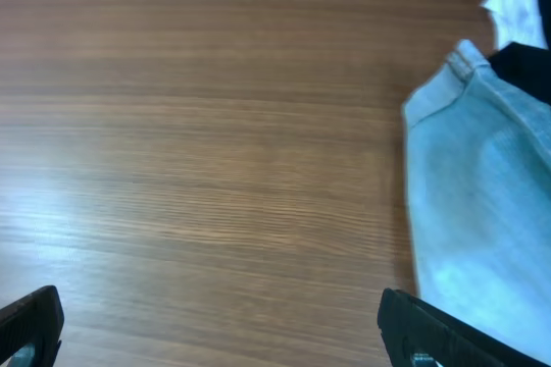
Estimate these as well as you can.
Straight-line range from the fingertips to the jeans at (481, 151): 23.8 cm.
